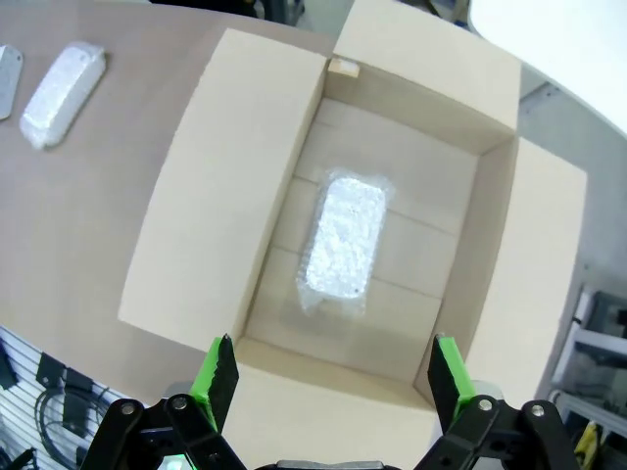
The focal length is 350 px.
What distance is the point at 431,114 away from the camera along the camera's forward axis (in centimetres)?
41.6

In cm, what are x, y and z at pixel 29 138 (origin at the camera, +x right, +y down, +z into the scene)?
(-43.5, -16.2, 40.4)

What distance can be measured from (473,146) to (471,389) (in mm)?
430

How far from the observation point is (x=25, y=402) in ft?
1.824

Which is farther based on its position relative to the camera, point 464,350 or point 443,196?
point 443,196

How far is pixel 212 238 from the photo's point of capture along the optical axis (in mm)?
339

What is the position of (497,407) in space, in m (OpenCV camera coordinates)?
(0.057, 0.051, 0.092)

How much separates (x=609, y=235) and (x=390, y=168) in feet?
6.346

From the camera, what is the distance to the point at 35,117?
0.390m

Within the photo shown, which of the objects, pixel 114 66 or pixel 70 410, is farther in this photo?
pixel 70 410

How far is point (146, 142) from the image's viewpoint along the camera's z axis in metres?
0.451

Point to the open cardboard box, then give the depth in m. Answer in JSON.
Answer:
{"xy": [245, 157], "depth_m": 0.345}

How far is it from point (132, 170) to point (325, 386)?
1.247ft

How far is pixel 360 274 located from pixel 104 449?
325 millimetres

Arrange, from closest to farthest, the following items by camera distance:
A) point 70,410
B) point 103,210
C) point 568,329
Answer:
point 103,210 < point 70,410 < point 568,329

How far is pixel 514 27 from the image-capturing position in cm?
50.7

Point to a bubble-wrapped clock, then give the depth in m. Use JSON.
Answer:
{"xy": [62, 82], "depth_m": 0.394}

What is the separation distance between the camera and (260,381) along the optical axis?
0.347 metres

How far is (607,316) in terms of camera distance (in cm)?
149.2
